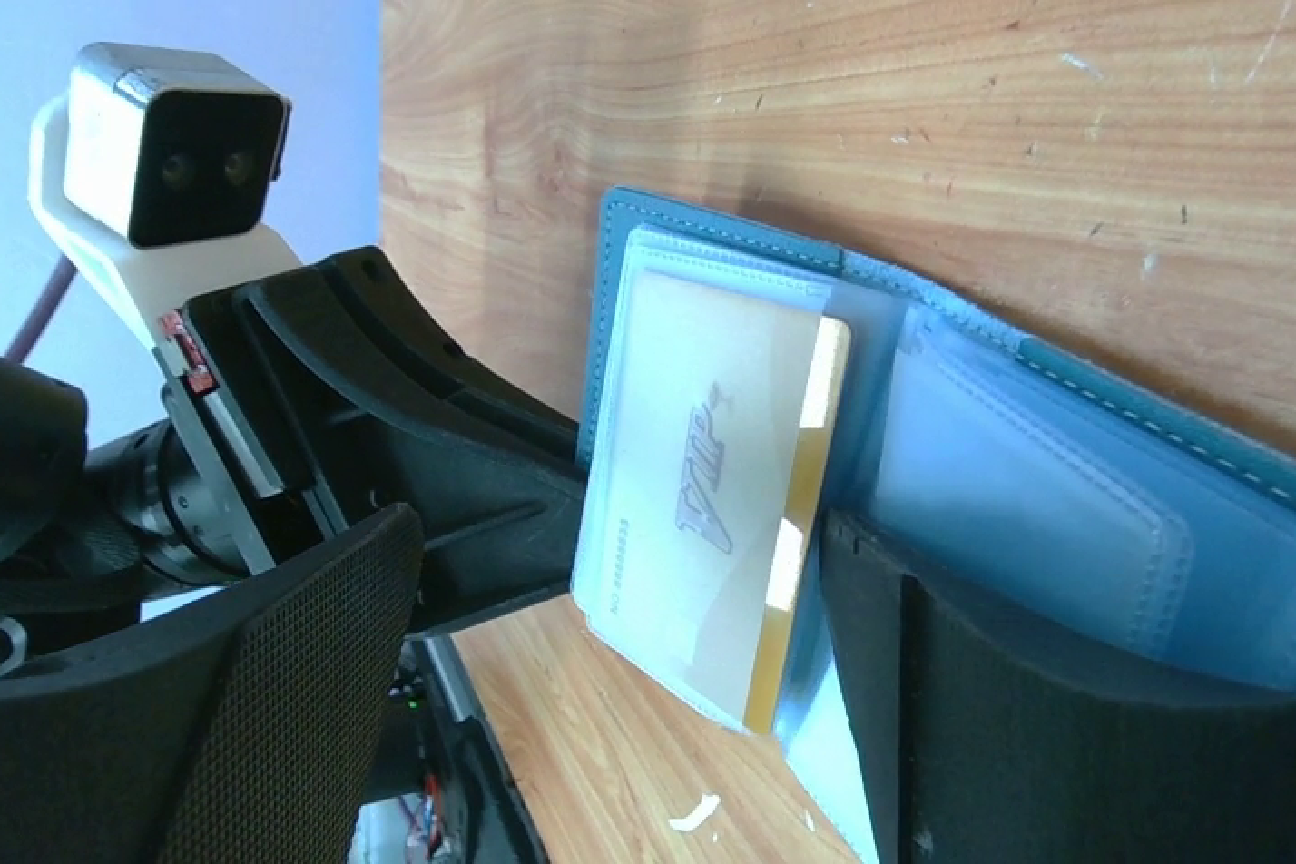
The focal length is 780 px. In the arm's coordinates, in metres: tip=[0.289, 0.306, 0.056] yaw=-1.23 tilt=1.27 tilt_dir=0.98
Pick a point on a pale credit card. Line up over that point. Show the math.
Pale credit card: at (725, 369)
Spot straight below the gripper: (797, 515)
Offset right in the image: about 0.013 m (measured parallel to the ground, though from here the point appears left of the landing spot)
Offset up in the image: about 0.029 m
Image right, in the arm's axes = (cos(yaw), sin(yaw)) = (cos(-1.23), sin(-1.23)) = (0.334, -0.942)
Image up, in the arm's axes = (-sin(yaw), cos(yaw)) = (0.942, 0.334)
Move = offset right * image right + offset up * image up = 0.013 * (0.334, -0.942) + 0.029 * (0.942, 0.334) = (0.032, -0.003) m
Goal = tip + move = (0.289, 0.306) + (0.032, -0.003) = (0.321, 0.303) m
Distance to move = sqrt(0.032^2 + (-0.003)^2) = 0.032 m
Lined up already (within 0.02 m)? 0.032 >= 0.02, so no
